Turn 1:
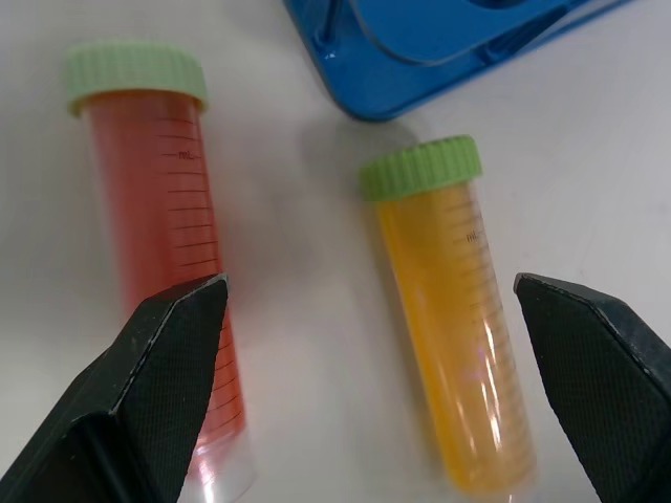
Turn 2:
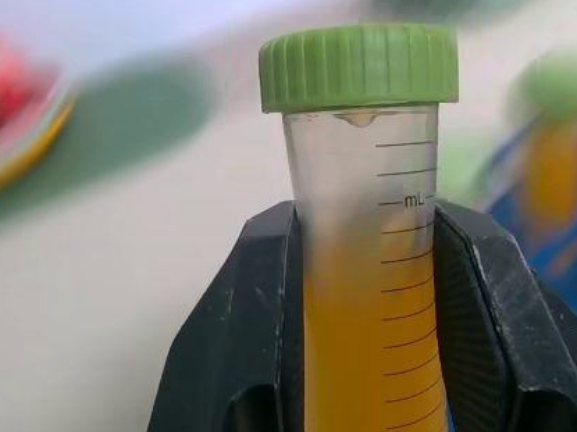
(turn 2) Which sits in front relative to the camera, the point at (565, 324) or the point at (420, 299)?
The point at (565, 324).
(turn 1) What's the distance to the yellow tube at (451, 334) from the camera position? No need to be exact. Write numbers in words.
Twelve centimetres.
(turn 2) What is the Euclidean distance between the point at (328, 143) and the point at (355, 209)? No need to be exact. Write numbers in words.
One centimetre.
